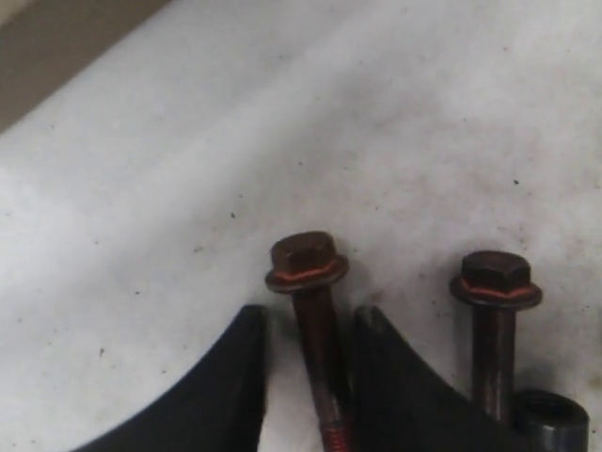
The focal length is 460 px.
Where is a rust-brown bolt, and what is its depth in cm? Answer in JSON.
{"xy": [304, 260], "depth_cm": 10.5}
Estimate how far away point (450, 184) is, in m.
0.120
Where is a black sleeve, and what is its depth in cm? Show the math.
Location: (551, 414)
Edge pixels: (512, 420), (588, 420)
Size in the image = 588 - 512 = 76 px
Real size: about 1.8 cm
Distance from the camera = focal length * real size / size in the image = 460 * 1.8 / 76 = 10.9 cm
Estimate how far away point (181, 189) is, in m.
0.116
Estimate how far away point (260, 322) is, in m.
0.102
